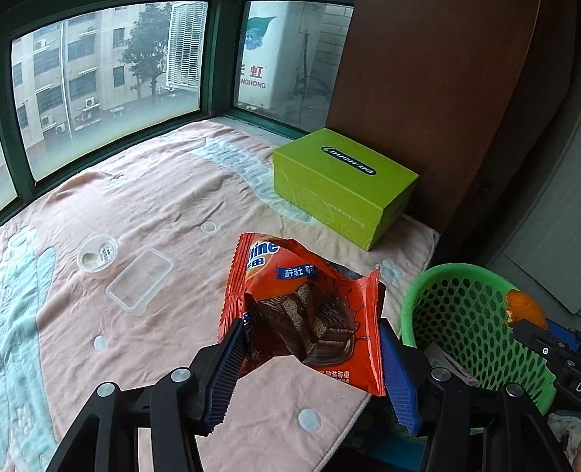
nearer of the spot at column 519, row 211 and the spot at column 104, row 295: spot at column 104, row 295
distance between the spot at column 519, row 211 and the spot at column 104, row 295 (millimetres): 899
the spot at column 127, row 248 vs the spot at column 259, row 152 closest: spot at column 127, row 248
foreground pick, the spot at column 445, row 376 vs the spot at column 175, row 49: spot at column 445, row 376
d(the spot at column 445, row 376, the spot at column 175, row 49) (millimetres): 858
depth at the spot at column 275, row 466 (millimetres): 176
